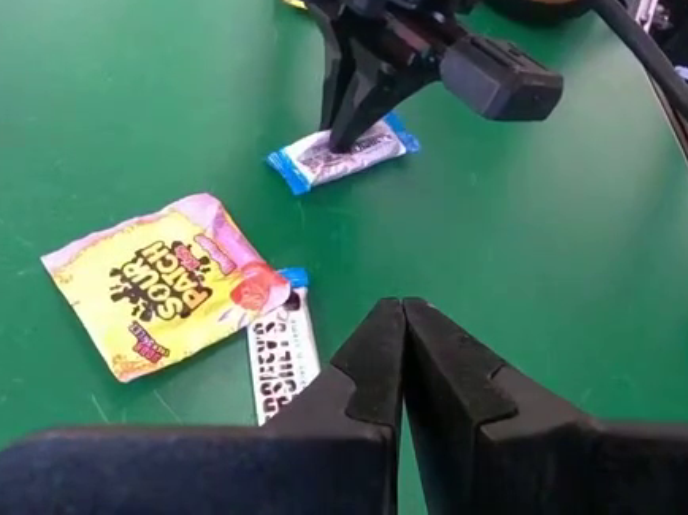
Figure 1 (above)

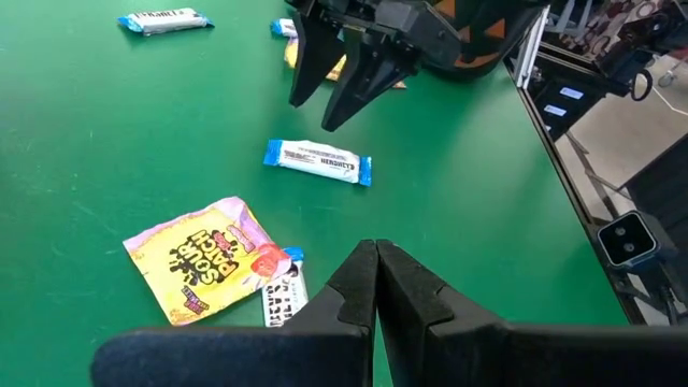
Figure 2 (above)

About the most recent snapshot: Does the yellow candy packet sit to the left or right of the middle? left
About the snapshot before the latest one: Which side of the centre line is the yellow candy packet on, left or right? left
